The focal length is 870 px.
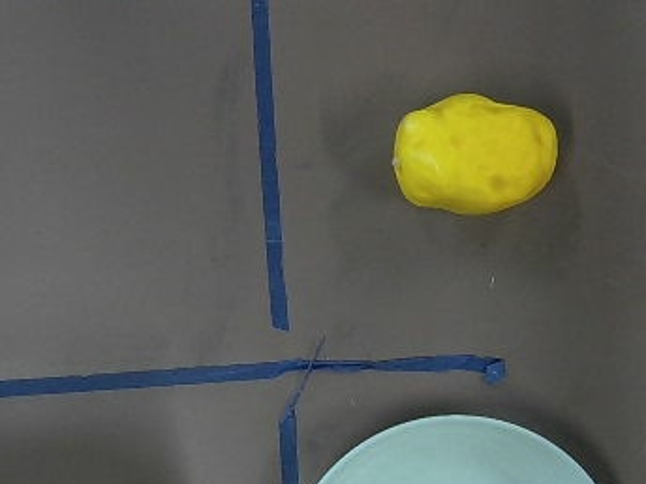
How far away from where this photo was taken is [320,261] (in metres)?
0.526

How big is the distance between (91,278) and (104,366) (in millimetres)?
53

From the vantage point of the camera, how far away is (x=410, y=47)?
1.756 ft

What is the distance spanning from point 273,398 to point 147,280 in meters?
0.104

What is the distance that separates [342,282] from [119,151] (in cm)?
15.5

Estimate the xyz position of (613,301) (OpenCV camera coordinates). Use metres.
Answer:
(0.175, 0.036, 0.535)

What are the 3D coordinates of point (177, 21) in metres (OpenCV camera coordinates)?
(-0.087, -0.130, 0.528)

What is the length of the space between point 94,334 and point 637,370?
329 millimetres

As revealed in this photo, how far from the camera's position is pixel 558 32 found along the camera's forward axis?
0.541 m

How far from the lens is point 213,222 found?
1.718 feet

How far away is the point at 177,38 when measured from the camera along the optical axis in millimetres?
528

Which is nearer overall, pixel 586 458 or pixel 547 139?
pixel 547 139

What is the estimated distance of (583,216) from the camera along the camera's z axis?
1.759ft

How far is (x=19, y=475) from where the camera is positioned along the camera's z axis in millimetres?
509

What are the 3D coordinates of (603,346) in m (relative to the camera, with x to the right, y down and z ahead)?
(0.170, 0.063, 0.533)

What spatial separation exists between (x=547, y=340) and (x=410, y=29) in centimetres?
20.4

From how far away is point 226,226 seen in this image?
52.4 centimetres

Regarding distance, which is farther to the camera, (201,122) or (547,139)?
(201,122)

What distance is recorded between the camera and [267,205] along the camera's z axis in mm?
526

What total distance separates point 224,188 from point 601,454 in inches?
11.03
